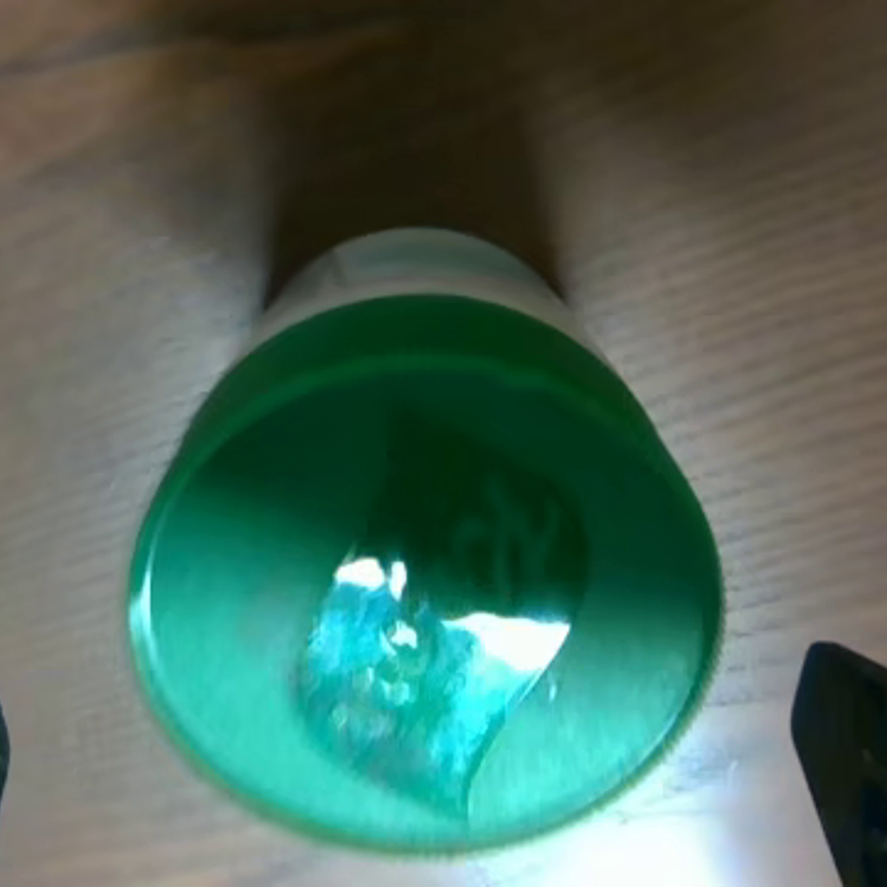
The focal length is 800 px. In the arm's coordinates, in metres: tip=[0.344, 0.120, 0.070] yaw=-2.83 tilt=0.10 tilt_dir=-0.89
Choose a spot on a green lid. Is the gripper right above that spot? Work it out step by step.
Green lid: pixel (427, 570)
Where the gripper would land: (377, 733)
Gap right in the image ≈ 0.006 m
Gap up in the image ≈ 0.024 m
Image right, in the arm's axes = (cos(yaw), sin(yaw)) = (cos(-2.83), sin(-2.83)) = (-0.952, -0.307)
Image up, in the arm's axes = (-sin(yaw), cos(yaw)) = (0.307, -0.952)
Move = gap right × image right + gap up × image up = 0.006 × (-0.952, -0.307) + 0.024 × (0.307, -0.952) = (0.002, -0.025) m
New position = tip + move = (0.344, 0.120) + (0.002, -0.025) = (0.346, 0.095) m
Length of the move = √(0.002² + (-0.025)²) = 0.025 m
Lined up (within 0.02 m)? 0.025 ≥ 0.02, so no
